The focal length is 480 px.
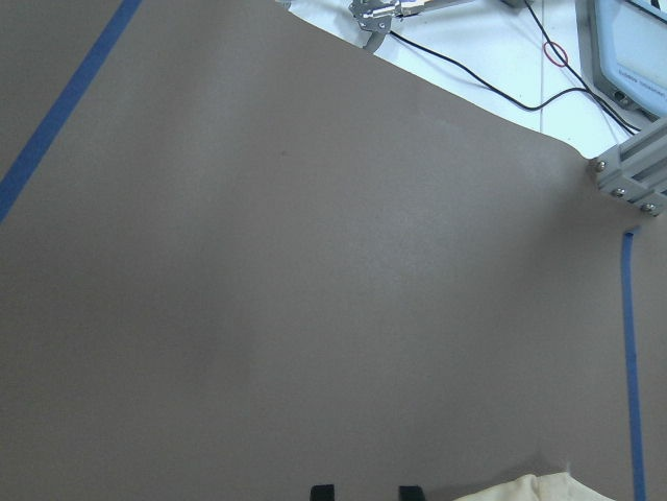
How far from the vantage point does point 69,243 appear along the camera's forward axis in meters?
0.24

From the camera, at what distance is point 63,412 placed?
208mm

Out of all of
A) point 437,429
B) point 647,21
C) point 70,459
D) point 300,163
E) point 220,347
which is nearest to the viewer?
point 70,459

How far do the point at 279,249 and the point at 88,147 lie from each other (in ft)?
0.38

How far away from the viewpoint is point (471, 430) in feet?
0.91

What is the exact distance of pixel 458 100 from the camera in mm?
380

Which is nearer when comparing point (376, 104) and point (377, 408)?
point (377, 408)

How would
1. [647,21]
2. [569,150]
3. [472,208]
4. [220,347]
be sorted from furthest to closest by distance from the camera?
[647,21] > [569,150] > [472,208] > [220,347]

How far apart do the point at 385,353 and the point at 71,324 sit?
0.16m

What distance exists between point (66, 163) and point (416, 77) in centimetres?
25.2

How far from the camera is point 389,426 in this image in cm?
25.9

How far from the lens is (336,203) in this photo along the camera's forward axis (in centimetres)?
30.2

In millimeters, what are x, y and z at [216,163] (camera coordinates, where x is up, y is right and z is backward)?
(52, -68, -282)

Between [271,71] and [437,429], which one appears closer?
[437,429]

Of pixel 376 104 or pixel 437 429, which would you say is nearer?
pixel 437 429

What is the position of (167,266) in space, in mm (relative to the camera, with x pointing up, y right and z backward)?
(-7, -85, -248)

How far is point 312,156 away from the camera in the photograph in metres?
0.31

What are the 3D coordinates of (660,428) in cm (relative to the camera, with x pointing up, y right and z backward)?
(-11.9, 22.2, -32.8)

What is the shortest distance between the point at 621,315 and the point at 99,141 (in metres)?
0.37

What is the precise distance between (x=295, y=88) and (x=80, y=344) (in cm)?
20.5

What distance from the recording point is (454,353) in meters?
0.29

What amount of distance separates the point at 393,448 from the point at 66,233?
198 mm

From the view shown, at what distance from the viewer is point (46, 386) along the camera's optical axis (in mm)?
210
